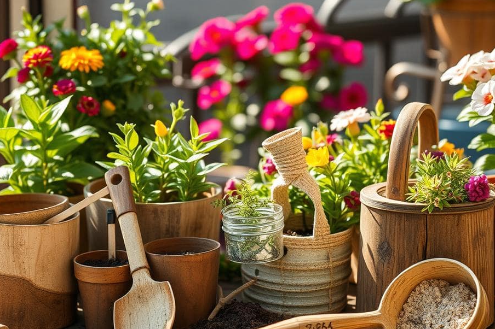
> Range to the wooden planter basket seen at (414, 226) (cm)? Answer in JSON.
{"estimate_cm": 126.9}
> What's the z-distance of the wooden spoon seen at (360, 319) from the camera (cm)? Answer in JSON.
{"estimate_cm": 124.6}
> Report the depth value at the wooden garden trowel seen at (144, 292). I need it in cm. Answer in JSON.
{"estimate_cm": 127.1}
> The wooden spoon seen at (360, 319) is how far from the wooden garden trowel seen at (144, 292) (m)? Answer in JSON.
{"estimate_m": 0.245}
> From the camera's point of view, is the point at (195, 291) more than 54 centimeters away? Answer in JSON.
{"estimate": true}
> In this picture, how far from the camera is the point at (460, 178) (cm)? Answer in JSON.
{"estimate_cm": 127.5}
